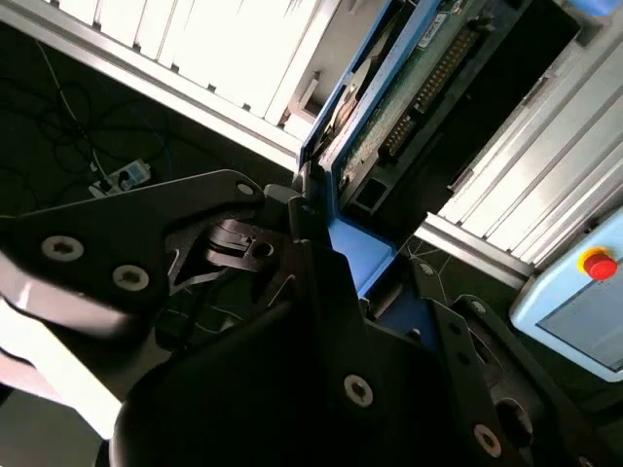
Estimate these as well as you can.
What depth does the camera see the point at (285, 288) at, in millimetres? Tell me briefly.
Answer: The point at (285, 288) sits about 95 mm away.
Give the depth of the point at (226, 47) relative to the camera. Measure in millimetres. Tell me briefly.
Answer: The camera is 372 mm from the point at (226, 47).
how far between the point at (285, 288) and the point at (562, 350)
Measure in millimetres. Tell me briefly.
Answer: Looks like 561 mm.
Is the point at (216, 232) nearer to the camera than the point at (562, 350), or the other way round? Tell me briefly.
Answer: That would be the point at (216, 232).
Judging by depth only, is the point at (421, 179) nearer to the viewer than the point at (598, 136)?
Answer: yes
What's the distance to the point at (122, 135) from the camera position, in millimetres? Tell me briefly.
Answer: I'd say 1261 mm.
